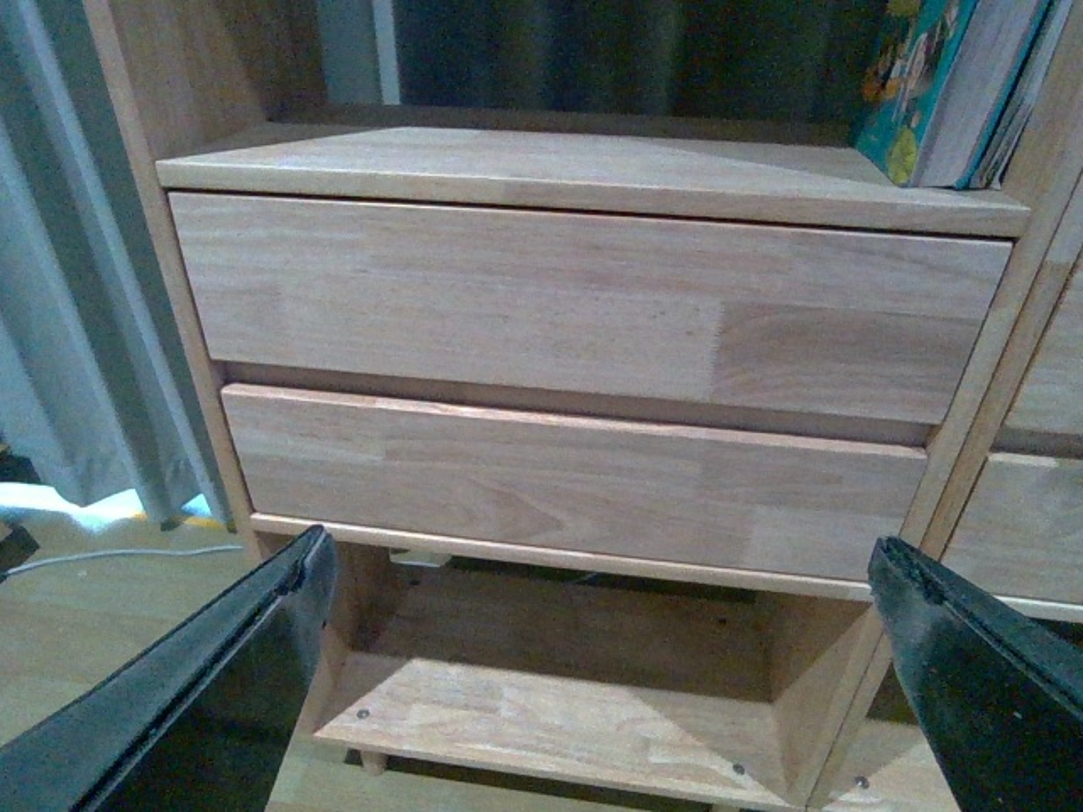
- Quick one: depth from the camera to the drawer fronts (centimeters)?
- 45.5 centimetres
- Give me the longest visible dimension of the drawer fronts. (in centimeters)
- 53.7 centimetres
